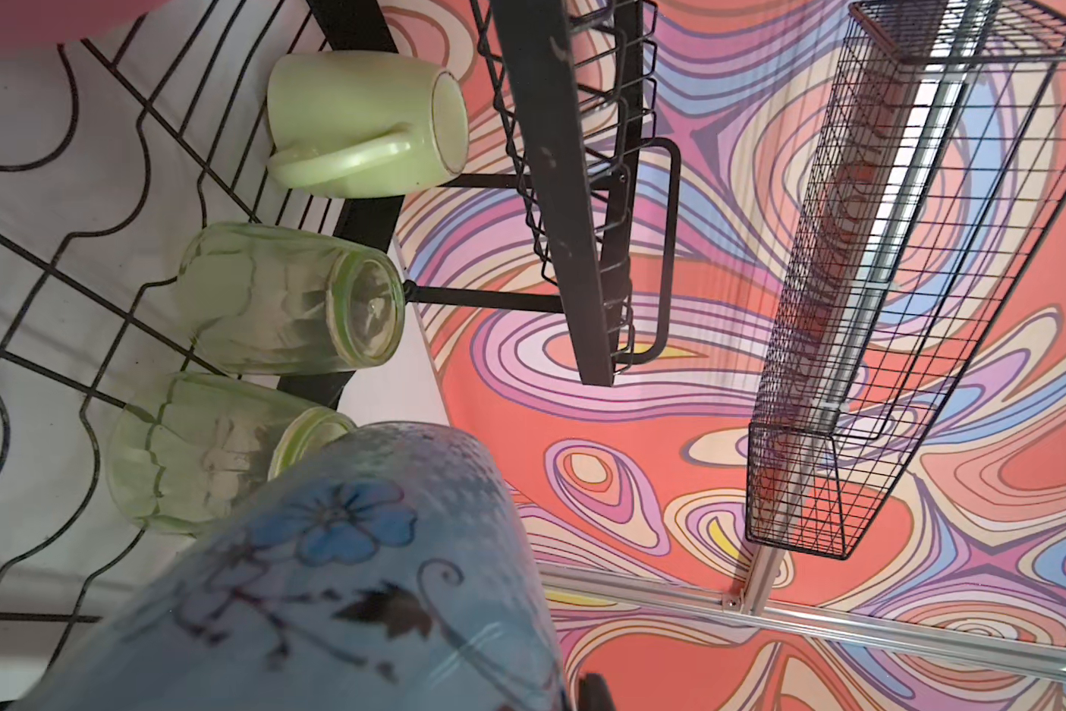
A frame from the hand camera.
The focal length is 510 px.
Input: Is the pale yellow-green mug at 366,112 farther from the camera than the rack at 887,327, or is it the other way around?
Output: rack
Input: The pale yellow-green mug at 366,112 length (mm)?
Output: 120
